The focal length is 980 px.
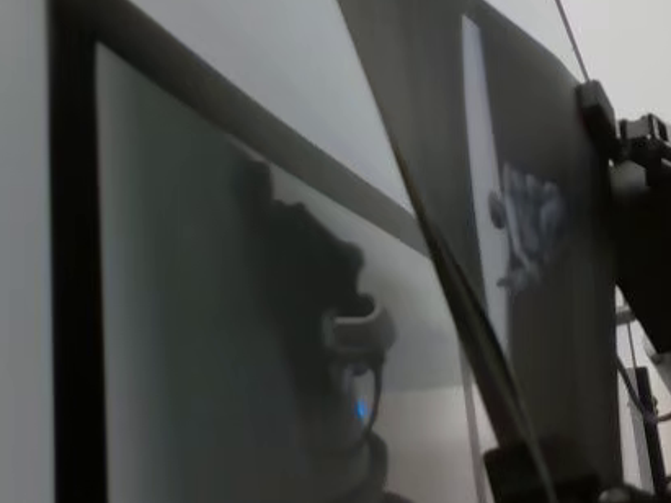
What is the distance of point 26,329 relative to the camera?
15.4 cm

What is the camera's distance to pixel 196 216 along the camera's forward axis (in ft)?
0.674

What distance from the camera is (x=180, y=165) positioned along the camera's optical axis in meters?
0.202

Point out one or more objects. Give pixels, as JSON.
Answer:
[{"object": "black-framed glossy panel", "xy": [75, 365]}]

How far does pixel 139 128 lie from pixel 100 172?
0.054 feet

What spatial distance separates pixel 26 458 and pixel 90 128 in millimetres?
61

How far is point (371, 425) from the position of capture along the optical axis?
0.913 ft

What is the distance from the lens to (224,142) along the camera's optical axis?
0.726 ft

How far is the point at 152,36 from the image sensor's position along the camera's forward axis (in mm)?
223

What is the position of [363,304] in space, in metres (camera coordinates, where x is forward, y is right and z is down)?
(0.290, 0.008, 0.016)

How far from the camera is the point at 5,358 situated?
0.490ft

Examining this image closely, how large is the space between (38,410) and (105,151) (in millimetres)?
51

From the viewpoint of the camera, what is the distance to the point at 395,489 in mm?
294

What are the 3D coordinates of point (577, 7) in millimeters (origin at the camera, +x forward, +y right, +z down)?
(1674, 402, -406)
